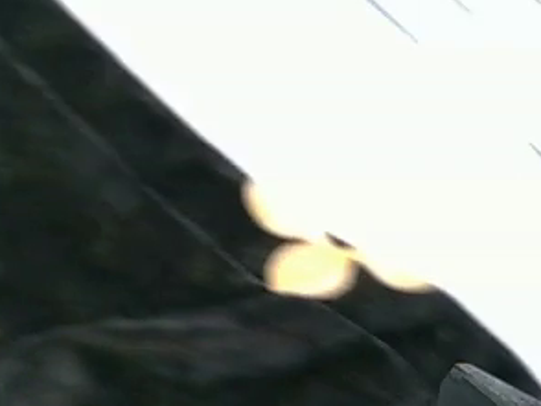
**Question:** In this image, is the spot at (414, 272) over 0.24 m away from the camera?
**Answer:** Yes.

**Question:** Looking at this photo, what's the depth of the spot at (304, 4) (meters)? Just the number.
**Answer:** 0.398

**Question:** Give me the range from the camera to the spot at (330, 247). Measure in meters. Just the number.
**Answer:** 0.383

